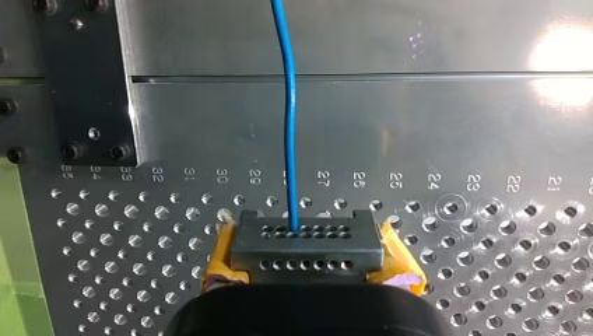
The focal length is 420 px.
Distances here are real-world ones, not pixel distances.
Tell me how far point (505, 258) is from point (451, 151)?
69 mm

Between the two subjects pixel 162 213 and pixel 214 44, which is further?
pixel 162 213

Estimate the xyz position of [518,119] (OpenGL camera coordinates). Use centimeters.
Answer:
(11.0, 3.0, -21.2)

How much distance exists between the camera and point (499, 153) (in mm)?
219

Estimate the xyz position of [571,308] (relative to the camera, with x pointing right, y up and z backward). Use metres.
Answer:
(0.154, -0.072, -0.237)

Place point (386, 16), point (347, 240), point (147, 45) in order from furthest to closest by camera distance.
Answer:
point (147, 45) → point (386, 16) → point (347, 240)

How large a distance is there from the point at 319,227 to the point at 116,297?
0.718 feet

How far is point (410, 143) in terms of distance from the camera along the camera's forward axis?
0.224 meters

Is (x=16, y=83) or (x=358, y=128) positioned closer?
(x=358, y=128)

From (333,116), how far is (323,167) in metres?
0.029

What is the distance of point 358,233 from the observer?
0.118 m

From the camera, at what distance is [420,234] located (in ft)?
0.783

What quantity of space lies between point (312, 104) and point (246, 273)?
0.131 m

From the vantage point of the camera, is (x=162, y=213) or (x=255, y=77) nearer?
(x=255, y=77)

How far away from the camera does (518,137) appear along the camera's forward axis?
21.5cm

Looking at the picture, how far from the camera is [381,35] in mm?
211

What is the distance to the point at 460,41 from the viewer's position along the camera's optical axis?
0.675 ft

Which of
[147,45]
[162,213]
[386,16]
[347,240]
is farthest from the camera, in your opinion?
[162,213]

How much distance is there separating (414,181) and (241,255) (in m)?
0.142

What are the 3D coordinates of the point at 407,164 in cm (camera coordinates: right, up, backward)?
(5.9, 0.8, -22.8)

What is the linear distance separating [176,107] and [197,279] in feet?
0.360

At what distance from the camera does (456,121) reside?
8.56 inches

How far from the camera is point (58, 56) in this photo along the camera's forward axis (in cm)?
23.7
